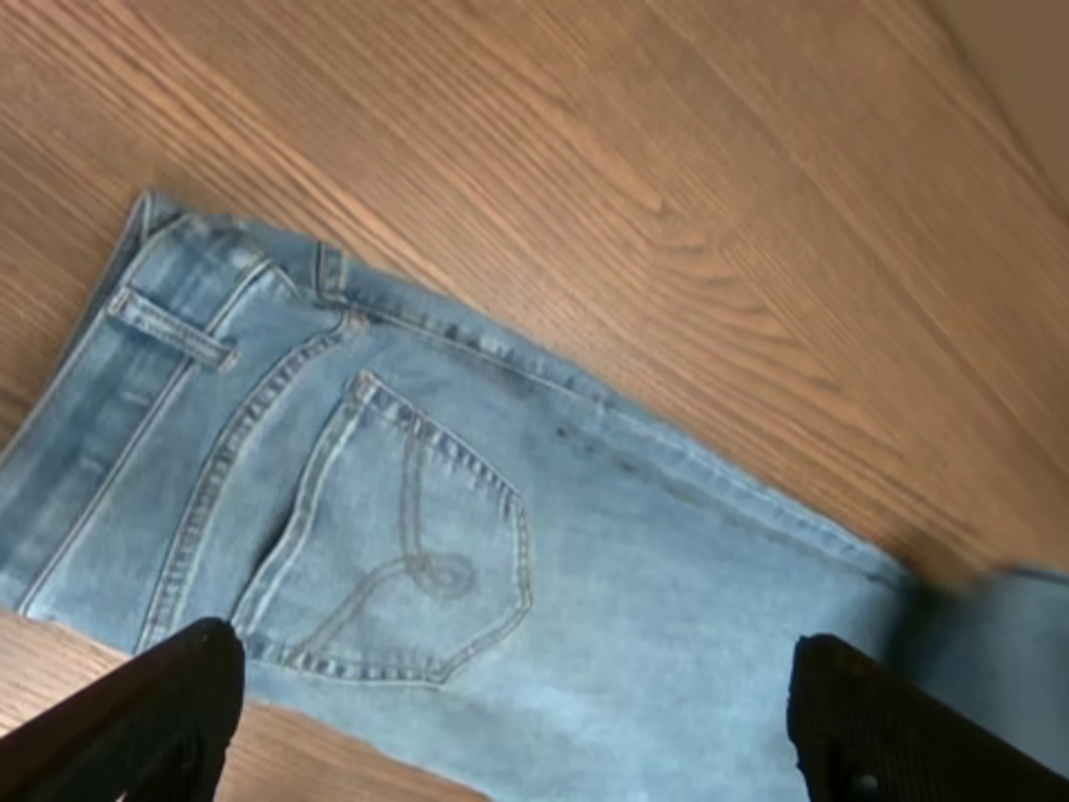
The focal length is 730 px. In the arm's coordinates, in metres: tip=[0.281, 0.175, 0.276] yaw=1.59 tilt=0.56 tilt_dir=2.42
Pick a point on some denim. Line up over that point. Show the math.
Denim: at (312, 464)
Where the gripper would land: (298, 447)
Offset right in the image ≈ 0.006 m
Offset up in the image ≈ -0.008 m
Image right, in the arm's axes = (cos(yaw), sin(yaw)) = (cos(1.59), sin(1.59)) = (-0.019, 1.000)
Image up, in the arm's axes = (-sin(yaw), cos(yaw)) = (-1.000, -0.019)
Move = offset right * image right + offset up * image up = 0.006 * (-0.019, 1.000) + (-0.008) * (-1.000, -0.019) = (0.008, 0.006) m
Target = tip + move = (0.281, 0.175) + (0.008, 0.006) = (0.289, 0.181) m
Distance to move = sqrt(0.008^2 + 0.006^2) = 0.010 m
Lined up to begin with (within 0.02 m)? 0.010 < 0.02, so yes
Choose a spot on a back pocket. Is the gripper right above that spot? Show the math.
Back pocket: at (388, 591)
Where the gripper would land: (298, 447)
Offset right in the image ≈ 0.044 m
Offset up in the image ≈ -0.074 m
Image right, in the arm's axes = (cos(yaw), sin(yaw)) = (cos(1.59), sin(1.59)) = (-0.019, 1.000)
Image up, in the arm's axes = (-sin(yaw), cos(yaw)) = (-1.000, -0.019)
Move = offset right * image right + offset up * image up = 0.044 * (-0.019, 1.000) + (-0.074) * (-1.000, -0.019) = (0.073, 0.045) m
Target = tip + move = (0.281, 0.175) + (0.073, 0.045) = (0.354, 0.220) m
Distance to move = sqrt(0.073^2 + 0.045^2) = 0.086 m
Lined up (within 0.02 m)? 0.086 >= 0.02, so no
